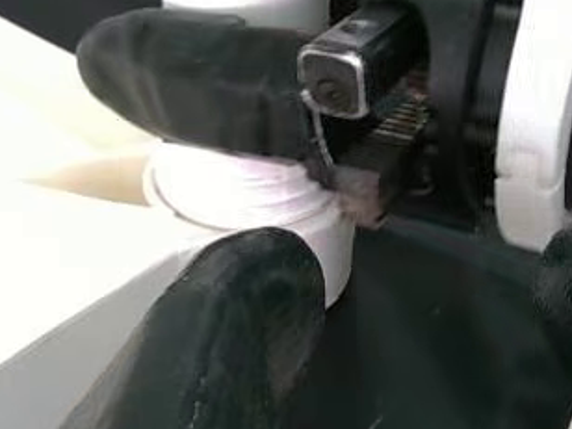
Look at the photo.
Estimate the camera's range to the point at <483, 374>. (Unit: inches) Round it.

Depth: 8 inches.

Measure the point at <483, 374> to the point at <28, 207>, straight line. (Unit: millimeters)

Around 120 millimeters.

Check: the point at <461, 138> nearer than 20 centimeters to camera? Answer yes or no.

Yes

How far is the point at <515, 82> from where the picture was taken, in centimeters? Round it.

Estimated at 11 centimeters.

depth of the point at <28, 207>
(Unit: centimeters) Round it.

Close to 19 centimeters.

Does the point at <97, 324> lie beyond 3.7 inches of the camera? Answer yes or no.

Yes

